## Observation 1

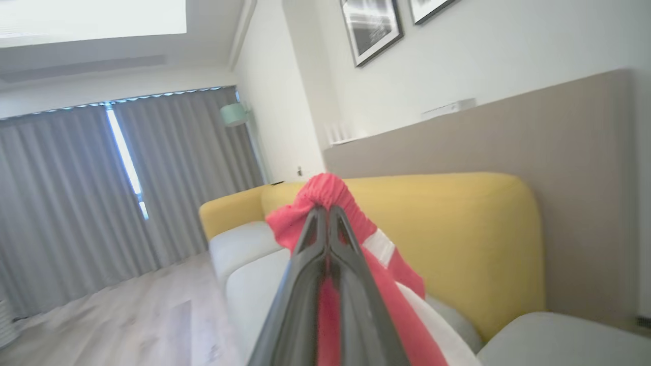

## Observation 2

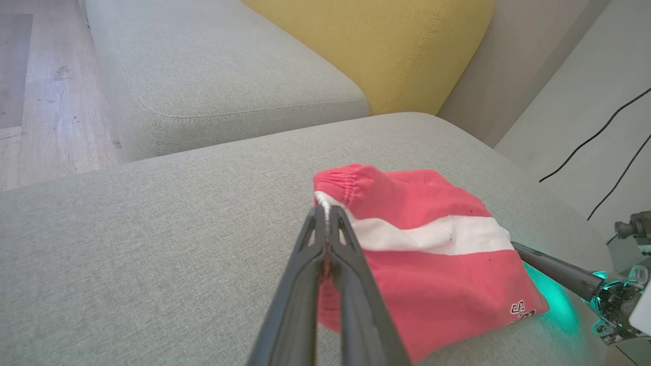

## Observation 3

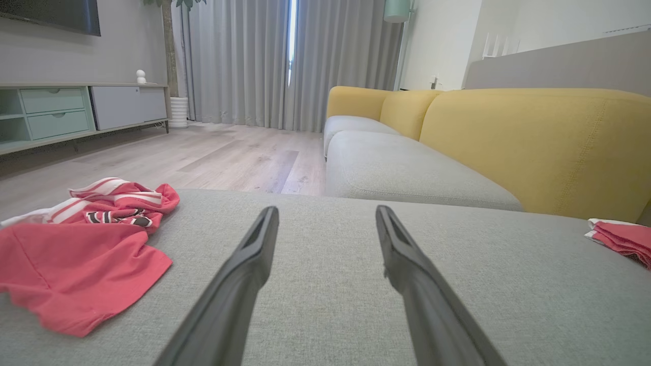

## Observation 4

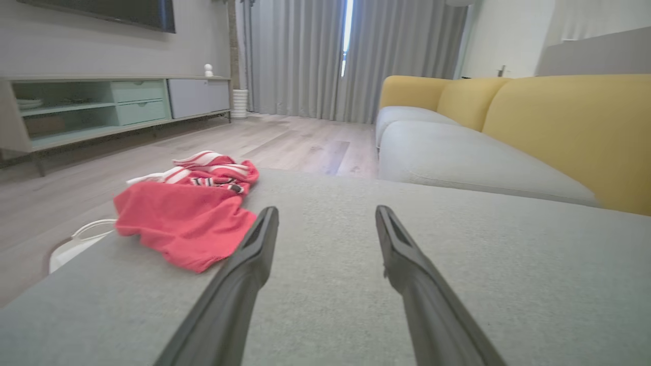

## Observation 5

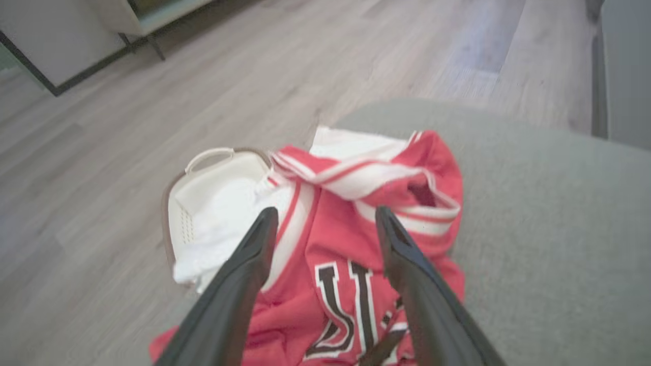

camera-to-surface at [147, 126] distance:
98.1 centimeters.
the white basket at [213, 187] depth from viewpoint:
58.4 centimeters.
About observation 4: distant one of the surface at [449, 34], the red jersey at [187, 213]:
The surface at [449, 34].
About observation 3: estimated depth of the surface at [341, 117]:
251.7 centimeters.
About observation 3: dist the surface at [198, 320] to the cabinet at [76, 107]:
235.4 centimeters.
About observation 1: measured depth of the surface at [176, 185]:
311.2 centimeters.
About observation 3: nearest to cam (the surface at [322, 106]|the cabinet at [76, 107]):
The cabinet at [76, 107].
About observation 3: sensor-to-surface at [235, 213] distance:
39.4 centimeters.
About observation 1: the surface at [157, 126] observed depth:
302.4 centimeters.
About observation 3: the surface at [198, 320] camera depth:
5.8 centimeters.
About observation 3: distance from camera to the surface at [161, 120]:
253.3 centimeters.
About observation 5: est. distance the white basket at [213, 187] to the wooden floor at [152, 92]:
89.8 centimeters.
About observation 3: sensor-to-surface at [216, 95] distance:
357.3 centimeters.
